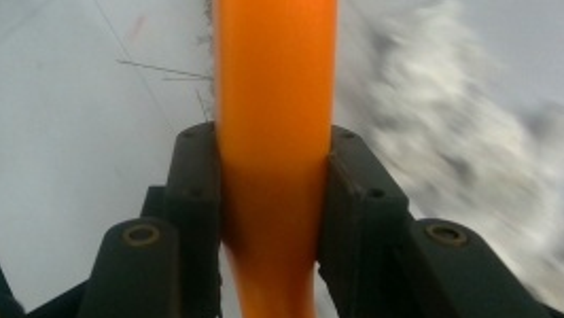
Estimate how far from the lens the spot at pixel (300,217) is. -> 0.093 m
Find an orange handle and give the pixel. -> (274,9)
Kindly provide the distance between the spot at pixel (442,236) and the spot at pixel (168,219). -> 0.044 m
